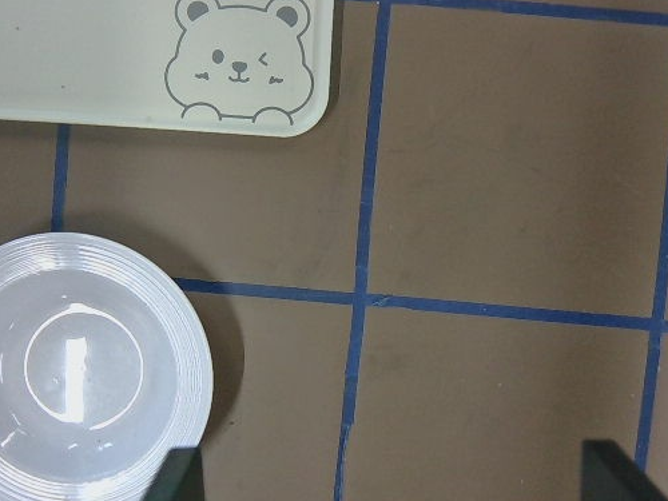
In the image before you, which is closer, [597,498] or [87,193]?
[597,498]

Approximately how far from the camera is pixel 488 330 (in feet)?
1.64

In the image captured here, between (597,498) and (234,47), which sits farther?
(234,47)

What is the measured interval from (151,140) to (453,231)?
0.820 ft

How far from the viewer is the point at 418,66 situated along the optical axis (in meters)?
0.48

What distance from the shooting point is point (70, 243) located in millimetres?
469

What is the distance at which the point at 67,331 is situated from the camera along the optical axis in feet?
1.64

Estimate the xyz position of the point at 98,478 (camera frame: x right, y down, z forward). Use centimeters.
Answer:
(-18.4, 17.8, 49.2)

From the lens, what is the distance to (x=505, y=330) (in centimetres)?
49.8

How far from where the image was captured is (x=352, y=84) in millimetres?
485

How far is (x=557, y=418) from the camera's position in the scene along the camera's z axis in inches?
19.80

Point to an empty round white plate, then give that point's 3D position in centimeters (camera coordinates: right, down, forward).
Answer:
[63, 392], at (-21.7, 11.4, 50.5)

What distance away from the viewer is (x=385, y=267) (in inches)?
19.54

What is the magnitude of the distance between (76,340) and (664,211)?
47.8cm

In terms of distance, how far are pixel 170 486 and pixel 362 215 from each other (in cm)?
37.7

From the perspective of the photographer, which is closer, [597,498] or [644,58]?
[597,498]

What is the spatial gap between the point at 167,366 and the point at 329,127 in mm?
226

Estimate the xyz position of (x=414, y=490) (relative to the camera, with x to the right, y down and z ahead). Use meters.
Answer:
(0.066, 0.196, 0.511)
